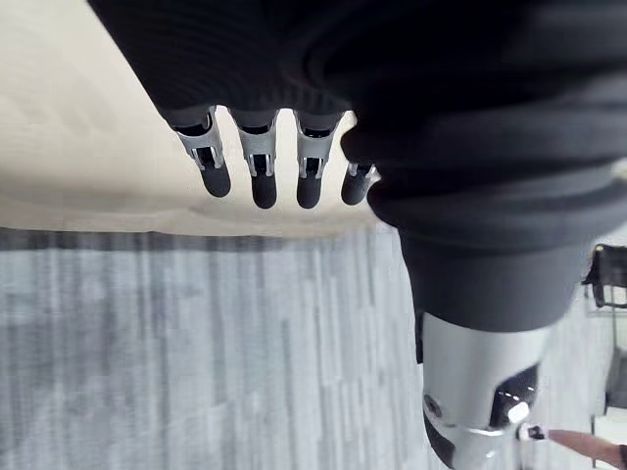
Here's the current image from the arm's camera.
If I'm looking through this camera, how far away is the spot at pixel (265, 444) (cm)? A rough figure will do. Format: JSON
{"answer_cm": 70}
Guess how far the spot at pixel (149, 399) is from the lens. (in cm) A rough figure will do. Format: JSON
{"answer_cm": 53}
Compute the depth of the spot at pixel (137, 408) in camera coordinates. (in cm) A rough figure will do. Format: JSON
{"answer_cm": 52}
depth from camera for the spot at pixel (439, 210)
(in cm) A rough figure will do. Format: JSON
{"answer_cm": 7}
